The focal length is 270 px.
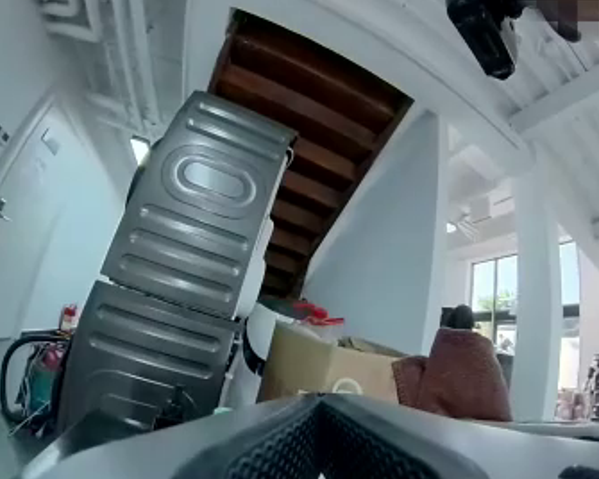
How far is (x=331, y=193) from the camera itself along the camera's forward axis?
87.42 inches

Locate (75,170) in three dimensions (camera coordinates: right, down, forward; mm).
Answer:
(-2357, -767, 2408)

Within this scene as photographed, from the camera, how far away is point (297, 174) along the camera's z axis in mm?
2149

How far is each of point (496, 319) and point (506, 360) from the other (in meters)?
3.11

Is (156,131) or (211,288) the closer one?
(211,288)

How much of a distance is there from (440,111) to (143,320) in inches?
76.35

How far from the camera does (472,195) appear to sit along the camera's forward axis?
3.13 meters

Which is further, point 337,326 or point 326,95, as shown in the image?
point 326,95

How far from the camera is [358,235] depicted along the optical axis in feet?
6.87

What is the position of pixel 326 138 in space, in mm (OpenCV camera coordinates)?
(191, -745, 1929)

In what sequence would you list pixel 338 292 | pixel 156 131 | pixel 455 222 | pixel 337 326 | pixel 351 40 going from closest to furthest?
pixel 337 326 < pixel 351 40 < pixel 338 292 < pixel 156 131 < pixel 455 222

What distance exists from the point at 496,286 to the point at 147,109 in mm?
5454

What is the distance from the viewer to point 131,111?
7.260 feet

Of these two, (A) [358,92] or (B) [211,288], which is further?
(A) [358,92]

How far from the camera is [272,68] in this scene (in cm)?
164.5

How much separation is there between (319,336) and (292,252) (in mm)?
1734

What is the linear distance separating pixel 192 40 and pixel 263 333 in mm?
1918

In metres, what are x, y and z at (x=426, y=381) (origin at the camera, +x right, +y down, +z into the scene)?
(0.085, 0.094, 0.154)

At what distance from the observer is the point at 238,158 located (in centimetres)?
105.1

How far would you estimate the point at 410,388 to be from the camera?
164 mm

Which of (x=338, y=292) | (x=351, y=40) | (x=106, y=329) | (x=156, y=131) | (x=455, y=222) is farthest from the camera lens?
(x=455, y=222)

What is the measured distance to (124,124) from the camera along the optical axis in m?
2.42

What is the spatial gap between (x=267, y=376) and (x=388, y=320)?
709 mm
